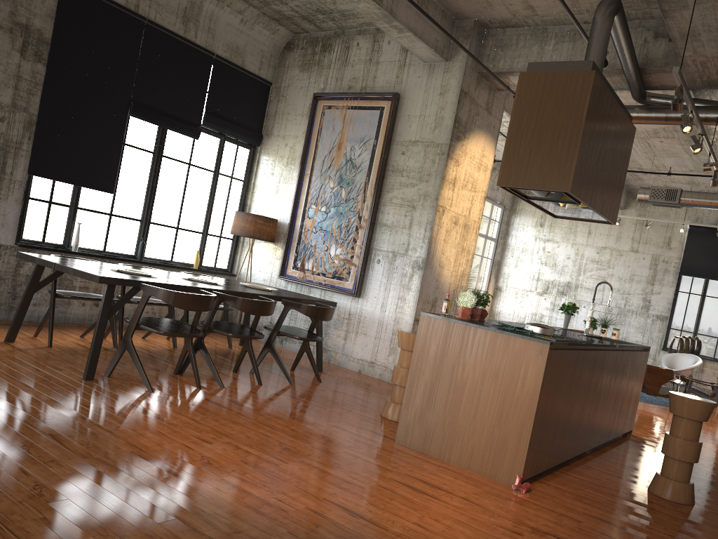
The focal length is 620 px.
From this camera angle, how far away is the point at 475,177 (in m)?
9.60

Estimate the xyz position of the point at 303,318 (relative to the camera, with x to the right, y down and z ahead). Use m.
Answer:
(-0.90, 0.48, 10.07)

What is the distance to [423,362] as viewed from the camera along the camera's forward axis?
577 cm

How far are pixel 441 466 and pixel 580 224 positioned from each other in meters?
15.0

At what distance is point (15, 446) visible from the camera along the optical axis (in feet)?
13.1

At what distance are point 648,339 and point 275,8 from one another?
528 inches

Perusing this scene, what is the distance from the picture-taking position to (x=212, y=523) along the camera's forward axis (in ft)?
11.3

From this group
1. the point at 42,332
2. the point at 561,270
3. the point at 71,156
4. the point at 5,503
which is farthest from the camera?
the point at 561,270

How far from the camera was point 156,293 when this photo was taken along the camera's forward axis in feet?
19.6

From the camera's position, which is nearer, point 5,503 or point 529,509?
point 5,503

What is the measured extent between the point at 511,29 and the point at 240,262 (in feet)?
18.9

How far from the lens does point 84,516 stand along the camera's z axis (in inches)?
128

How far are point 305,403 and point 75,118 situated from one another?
4.95m

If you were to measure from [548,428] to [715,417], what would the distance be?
880 centimetres

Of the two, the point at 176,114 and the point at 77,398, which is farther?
the point at 176,114

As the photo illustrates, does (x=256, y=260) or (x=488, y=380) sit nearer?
(x=488, y=380)

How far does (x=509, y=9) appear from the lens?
8.21 metres

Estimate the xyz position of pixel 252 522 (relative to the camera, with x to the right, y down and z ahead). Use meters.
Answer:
(-0.61, 1.34, 3.57)

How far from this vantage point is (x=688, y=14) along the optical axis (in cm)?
619

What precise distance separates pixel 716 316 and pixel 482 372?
550 inches

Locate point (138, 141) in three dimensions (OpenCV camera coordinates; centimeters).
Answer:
(-324, -217, 912)

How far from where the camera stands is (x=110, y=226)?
901 centimetres

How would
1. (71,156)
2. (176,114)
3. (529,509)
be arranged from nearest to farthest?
1. (529,509)
2. (71,156)
3. (176,114)
